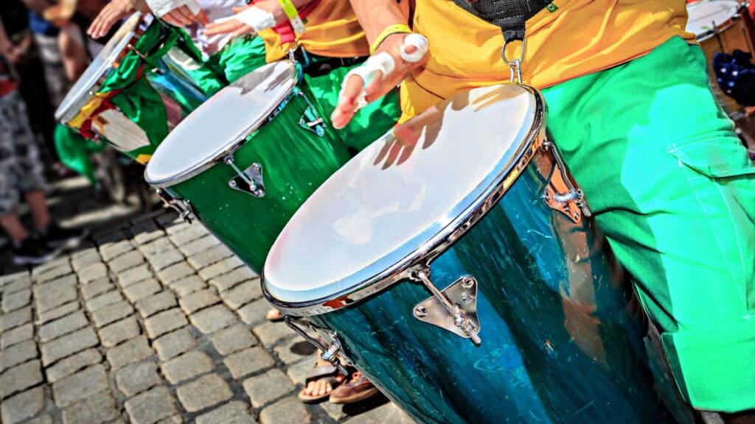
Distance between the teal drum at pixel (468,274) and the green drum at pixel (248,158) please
2.2 feet

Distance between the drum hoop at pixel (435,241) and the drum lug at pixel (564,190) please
0.6 feet

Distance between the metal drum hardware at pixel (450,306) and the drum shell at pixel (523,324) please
0.3 feet

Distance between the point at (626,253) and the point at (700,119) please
0.6 feet

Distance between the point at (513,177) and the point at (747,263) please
0.9 feet

